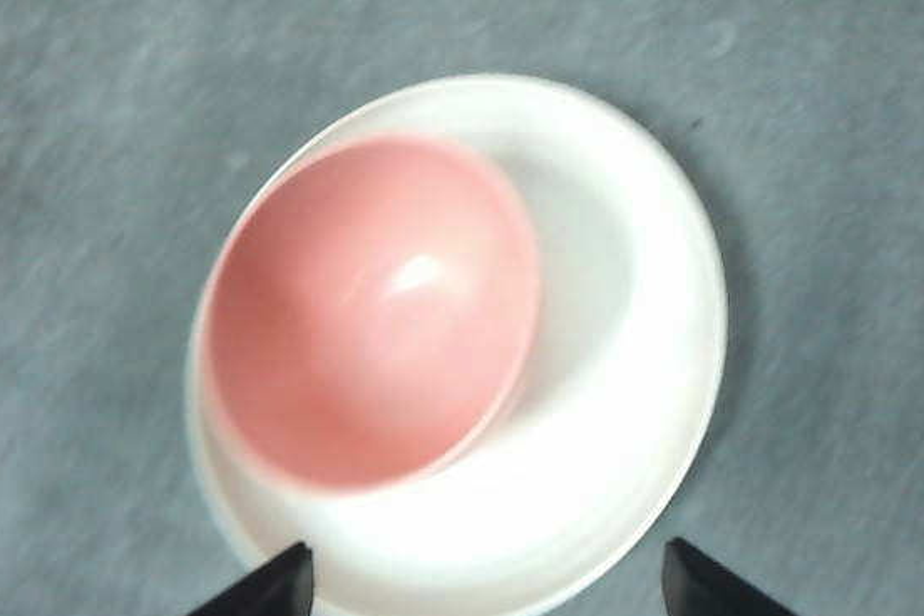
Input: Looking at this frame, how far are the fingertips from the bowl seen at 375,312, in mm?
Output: 196 millimeters.
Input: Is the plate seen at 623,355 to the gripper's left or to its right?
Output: Right.
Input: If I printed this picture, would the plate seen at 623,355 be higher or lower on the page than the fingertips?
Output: Higher.
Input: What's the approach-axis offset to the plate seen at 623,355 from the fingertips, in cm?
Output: 14.8 centimeters.
